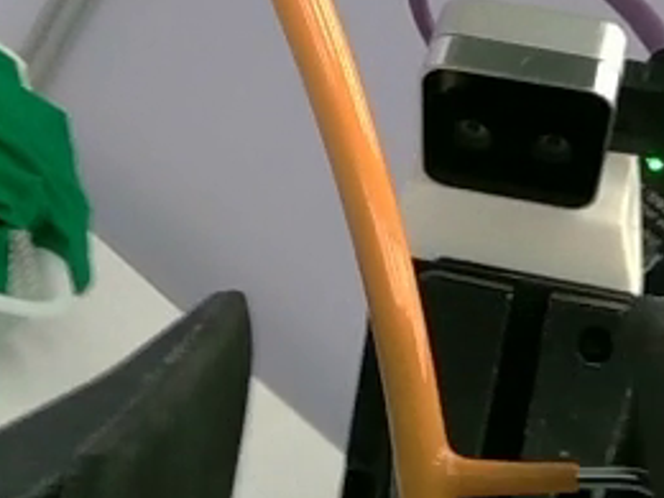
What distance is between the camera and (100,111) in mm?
1093

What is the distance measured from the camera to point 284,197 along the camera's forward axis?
3.297ft

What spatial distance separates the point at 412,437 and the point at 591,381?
6.7 centimetres

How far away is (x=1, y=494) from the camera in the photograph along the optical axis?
0.269 ft

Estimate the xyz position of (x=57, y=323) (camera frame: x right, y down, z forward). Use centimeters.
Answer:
(-21.5, 5.8, 83.0)

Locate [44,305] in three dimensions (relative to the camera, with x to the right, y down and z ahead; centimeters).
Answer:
(-17.1, 3.3, 63.1)

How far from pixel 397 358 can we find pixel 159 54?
0.95 meters

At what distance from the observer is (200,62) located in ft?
3.39

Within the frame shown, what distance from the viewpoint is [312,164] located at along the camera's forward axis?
988 millimetres

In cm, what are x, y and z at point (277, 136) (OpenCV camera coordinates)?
(-5.2, -11.2, 100.2)

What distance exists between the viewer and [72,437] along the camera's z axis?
3.76 inches

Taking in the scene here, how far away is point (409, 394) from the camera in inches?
5.75

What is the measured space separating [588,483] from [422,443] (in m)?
0.06

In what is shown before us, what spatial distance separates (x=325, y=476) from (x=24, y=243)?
0.32 meters

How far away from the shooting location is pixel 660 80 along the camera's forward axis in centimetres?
20.6

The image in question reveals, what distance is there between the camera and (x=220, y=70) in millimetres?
1024

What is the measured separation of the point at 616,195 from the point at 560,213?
14 mm
